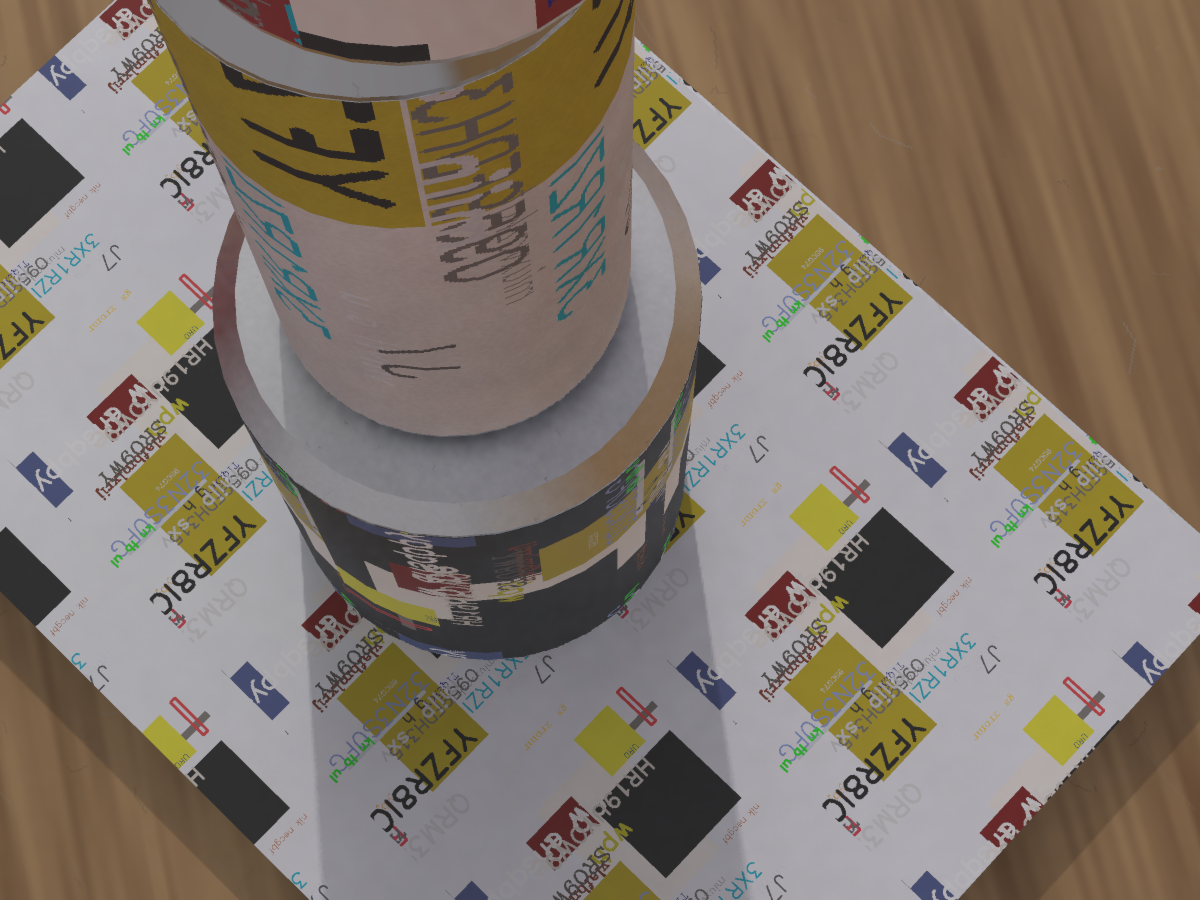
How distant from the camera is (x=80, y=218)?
1.647 ft

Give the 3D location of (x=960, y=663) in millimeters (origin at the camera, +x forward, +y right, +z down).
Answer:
(478, 67, 40)

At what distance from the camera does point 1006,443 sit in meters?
0.49

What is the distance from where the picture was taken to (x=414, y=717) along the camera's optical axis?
0.48 metres

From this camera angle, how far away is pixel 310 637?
0.48 metres

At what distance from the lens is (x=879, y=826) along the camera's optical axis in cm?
47.0

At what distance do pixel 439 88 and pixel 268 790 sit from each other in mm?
247

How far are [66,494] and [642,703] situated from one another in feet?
0.38

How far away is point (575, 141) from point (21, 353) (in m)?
0.24

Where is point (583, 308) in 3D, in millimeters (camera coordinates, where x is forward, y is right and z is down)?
(343, -2, -19)

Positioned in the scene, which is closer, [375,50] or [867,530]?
[375,50]

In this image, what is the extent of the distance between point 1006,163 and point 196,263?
0.534 ft

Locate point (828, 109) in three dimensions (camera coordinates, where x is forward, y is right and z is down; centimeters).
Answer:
(51.7, 4.6, -6.9)

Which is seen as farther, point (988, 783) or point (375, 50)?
point (988, 783)

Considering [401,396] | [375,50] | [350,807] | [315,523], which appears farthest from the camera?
[350,807]

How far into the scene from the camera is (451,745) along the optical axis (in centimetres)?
47.5

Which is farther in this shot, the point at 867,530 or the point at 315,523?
the point at 867,530

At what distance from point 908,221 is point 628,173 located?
0.632 ft

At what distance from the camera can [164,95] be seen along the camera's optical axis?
20.03 inches

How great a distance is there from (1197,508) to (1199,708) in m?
0.04

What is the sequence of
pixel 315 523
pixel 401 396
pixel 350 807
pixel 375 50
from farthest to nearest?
pixel 350 807 > pixel 315 523 > pixel 401 396 > pixel 375 50

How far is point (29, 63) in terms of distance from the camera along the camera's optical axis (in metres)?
0.52

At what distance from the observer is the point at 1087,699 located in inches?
18.75
